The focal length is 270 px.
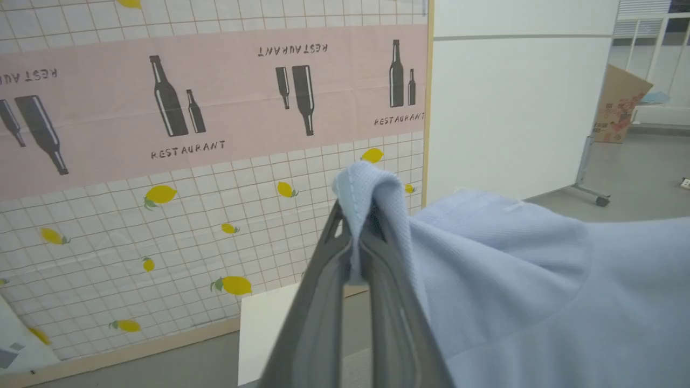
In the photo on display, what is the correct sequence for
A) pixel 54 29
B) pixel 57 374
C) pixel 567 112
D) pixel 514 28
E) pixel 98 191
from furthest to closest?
pixel 567 112 → pixel 514 28 → pixel 57 374 → pixel 98 191 → pixel 54 29

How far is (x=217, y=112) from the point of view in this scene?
0.621 m

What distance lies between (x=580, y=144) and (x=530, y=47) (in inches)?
26.50

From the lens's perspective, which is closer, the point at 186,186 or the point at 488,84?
the point at 186,186

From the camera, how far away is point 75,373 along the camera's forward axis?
755mm

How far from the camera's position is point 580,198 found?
56.46 inches

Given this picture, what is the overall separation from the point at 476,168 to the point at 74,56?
1325 millimetres

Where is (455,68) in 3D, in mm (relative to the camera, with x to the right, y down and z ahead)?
(412, -426, 962)

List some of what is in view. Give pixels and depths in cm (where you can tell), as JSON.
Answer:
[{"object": "lemon-patterned screen", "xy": [178, 227], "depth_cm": 69.1}, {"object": "white panel", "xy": [517, 108], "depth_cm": 112.1}, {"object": "cardboard box", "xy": [620, 105], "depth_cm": 183.1}, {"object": "shirt", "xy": [539, 279]}]

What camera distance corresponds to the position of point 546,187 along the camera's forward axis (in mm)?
1379

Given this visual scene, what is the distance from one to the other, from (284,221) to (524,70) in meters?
1.117

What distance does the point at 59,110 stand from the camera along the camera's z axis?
520 millimetres

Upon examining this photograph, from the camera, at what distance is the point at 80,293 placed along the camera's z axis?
2.206 ft

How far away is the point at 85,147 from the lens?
56.0 centimetres

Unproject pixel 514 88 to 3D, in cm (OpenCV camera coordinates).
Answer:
(70.8, -39.8, 107.7)

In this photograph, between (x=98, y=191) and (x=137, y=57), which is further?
(x=98, y=191)

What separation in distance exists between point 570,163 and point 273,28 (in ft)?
5.211

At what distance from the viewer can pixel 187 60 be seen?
56.3 cm
